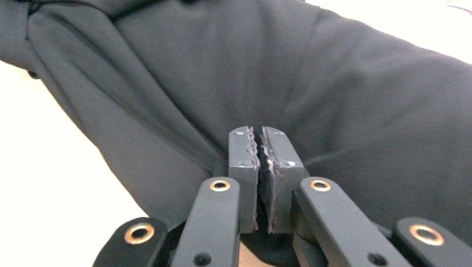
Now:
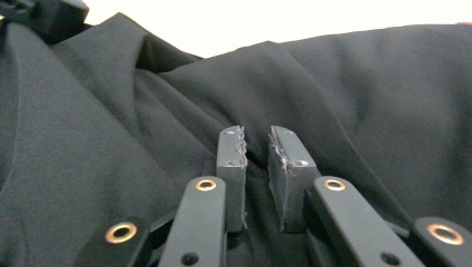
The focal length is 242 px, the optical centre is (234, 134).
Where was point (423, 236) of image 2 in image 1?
on the gripper
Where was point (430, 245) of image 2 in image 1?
on the gripper
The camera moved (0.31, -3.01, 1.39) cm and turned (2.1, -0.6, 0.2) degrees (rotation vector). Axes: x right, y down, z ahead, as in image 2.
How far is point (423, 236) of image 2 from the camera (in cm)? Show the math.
Match in image 1: it moves with the camera, so can't triangulate
Depth ≈ 5.7 cm
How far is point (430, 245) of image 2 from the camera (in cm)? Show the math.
Match in image 1: it moves with the camera, so can't triangulate
Depth ≈ 5.5 cm
